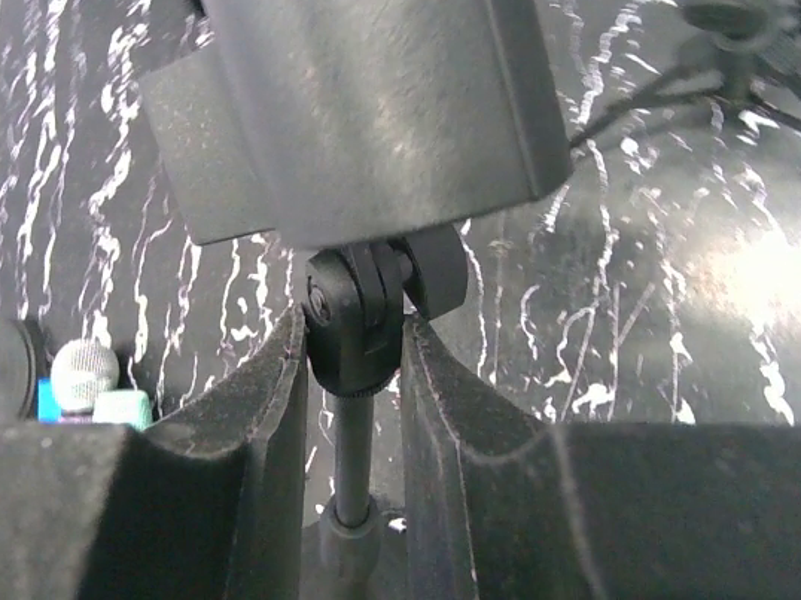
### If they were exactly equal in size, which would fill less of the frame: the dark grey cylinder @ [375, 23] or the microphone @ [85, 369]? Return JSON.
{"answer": "the microphone"}

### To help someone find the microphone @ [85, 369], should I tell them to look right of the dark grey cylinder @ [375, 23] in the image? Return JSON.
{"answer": "no"}

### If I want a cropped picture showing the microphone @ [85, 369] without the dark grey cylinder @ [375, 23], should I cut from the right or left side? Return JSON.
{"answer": "right"}

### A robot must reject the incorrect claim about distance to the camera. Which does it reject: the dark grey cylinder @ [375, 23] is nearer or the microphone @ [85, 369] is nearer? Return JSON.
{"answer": "the microphone is nearer"}

